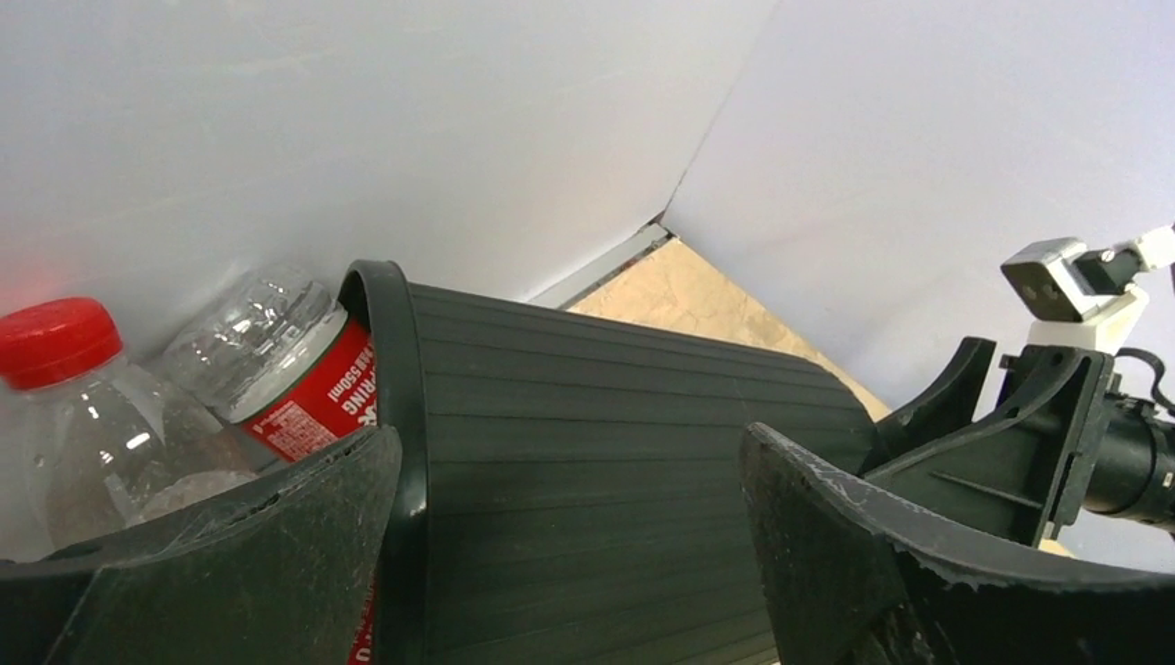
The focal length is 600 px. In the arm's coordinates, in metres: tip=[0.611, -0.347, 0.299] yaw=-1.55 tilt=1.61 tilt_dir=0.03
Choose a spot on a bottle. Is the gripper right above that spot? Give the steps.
Bottle: at (270, 356)
Going straight down, the gripper lands at: (514, 533)
Error right in the image ≈ -0.098 m
Error up in the image ≈ 0.071 m
Image right, in the arm's axes = (cos(yaw), sin(yaw)) = (cos(-1.55), sin(-1.55)) = (0.021, -1.000)
Image up, in the arm's axes = (-sin(yaw), cos(yaw)) = (1.000, 0.021)
Move = error right * image right + error up * image up = -0.098 * (0.021, -1.000) + 0.071 * (1.000, 0.021) = (0.069, 0.099) m
Goal = tip + move = (0.611, -0.347) + (0.069, 0.099) = (0.680, -0.248) m
Length of the move = sqrt(0.069^2 + 0.099^2) = 0.121 m
Lined up (within 0.02 m)? 0.121 >= 0.02, so no
